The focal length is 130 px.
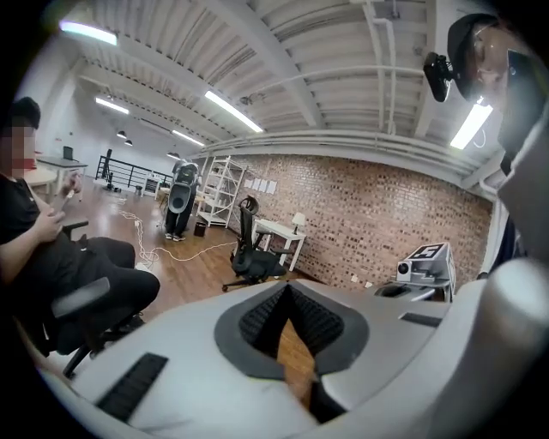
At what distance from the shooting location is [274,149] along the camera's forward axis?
3.014 metres

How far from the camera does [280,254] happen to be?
1.201 meters

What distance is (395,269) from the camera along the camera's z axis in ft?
4.966

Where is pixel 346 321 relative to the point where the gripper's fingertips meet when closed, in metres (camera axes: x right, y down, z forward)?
(0.023, 0.002, -0.058)

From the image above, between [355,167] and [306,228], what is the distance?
1405mm

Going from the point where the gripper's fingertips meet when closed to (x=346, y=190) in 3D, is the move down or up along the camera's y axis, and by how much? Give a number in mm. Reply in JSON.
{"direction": "up", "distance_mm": 450}

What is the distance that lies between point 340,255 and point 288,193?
1.547 meters

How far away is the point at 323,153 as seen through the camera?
2353 millimetres

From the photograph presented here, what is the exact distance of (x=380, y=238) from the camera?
171.5 centimetres

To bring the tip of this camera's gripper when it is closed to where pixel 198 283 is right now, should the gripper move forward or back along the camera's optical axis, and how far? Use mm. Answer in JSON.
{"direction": "forward", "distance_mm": 1074}

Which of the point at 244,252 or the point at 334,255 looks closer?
the point at 244,252

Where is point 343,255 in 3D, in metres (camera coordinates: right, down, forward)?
(0.944, 0.679, 1.967)

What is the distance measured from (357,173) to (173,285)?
2.965m

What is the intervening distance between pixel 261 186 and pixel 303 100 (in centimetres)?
204.9

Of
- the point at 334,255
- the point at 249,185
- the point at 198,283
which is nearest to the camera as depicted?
the point at 198,283

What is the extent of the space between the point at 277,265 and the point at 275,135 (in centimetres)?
247.4

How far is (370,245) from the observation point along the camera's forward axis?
1.780 metres

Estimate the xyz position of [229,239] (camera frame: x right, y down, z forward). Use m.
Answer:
(-1.300, 0.596, 2.809)

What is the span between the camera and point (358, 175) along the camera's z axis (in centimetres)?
201.0

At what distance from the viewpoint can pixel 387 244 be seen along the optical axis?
1.647 meters

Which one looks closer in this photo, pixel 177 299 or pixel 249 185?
pixel 177 299

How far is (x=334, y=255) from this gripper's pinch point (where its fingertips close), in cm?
219.2

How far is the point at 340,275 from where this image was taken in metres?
1.929

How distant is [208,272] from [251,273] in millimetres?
766

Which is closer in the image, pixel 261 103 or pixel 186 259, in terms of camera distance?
pixel 186 259

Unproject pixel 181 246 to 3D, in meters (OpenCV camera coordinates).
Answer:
(-1.674, 0.525, 1.710)

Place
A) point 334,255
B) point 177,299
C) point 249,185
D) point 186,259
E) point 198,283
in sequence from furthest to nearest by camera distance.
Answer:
1. point 249,185
2. point 334,255
3. point 186,259
4. point 198,283
5. point 177,299
